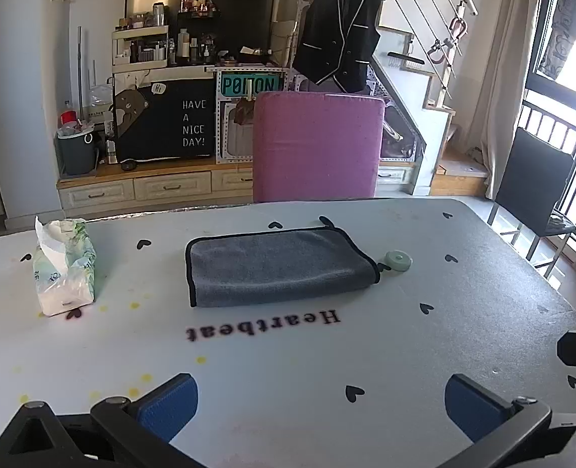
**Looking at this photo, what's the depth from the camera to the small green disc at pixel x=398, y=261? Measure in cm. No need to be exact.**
66 cm

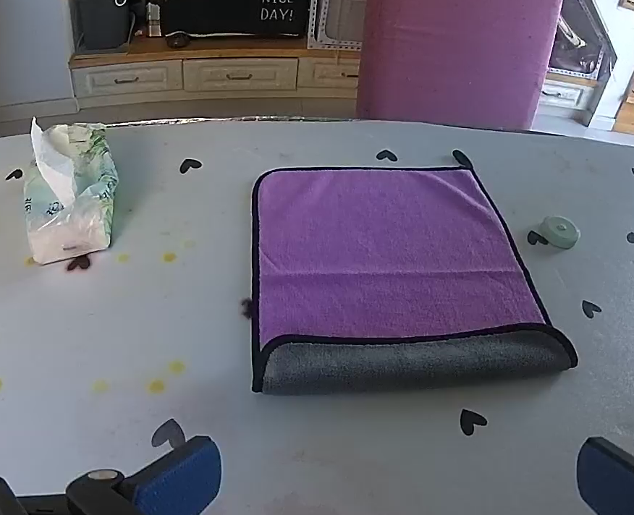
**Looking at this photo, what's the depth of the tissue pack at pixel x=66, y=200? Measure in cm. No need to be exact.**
52 cm

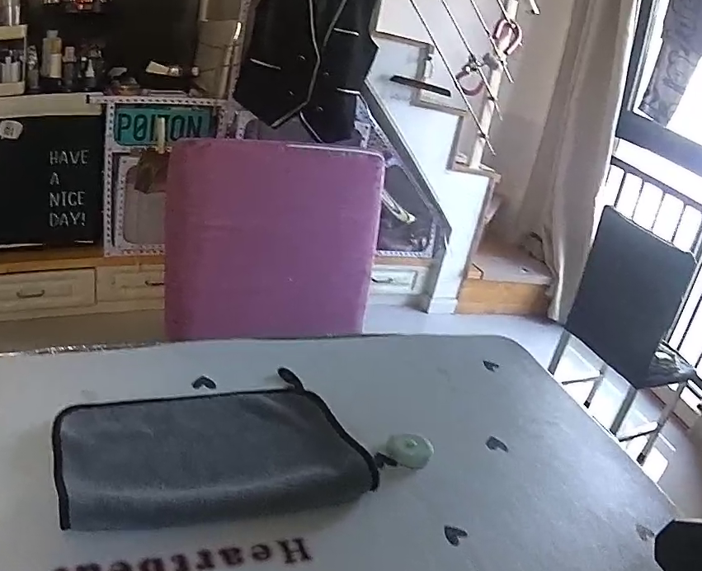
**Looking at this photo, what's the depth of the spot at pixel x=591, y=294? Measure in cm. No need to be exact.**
198 cm

